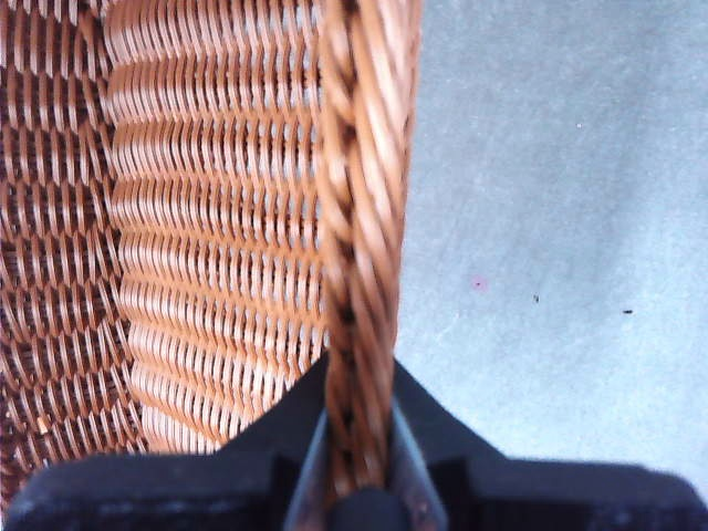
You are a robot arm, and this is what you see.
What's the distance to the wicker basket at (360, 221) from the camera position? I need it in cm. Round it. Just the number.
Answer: 9
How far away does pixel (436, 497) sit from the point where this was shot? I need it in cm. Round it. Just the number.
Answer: 6
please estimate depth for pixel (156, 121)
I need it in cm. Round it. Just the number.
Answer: 22
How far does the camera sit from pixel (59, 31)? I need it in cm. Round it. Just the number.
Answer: 23
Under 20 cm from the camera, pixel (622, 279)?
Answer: No
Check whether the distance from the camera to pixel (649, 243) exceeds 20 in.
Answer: No
